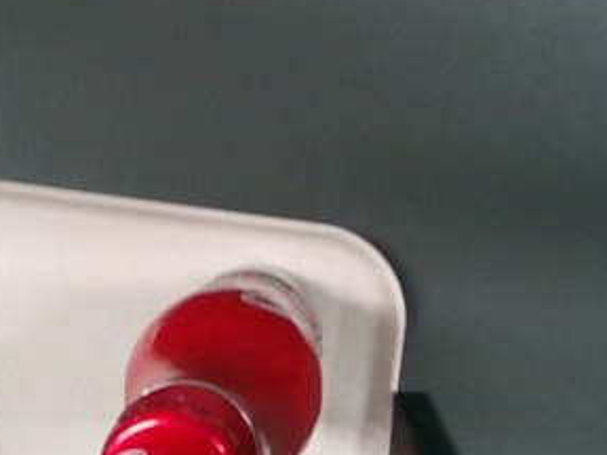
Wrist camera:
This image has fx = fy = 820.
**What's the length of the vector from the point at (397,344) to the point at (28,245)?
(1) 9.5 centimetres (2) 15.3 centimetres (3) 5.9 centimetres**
2

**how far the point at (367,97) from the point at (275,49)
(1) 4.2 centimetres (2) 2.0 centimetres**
1

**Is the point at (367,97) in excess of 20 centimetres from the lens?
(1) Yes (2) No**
1

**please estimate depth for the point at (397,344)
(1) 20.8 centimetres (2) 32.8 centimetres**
2

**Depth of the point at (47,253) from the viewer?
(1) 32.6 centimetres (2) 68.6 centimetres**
1

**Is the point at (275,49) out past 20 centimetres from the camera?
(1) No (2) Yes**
2

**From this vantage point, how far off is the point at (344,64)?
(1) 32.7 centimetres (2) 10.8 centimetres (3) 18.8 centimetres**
1

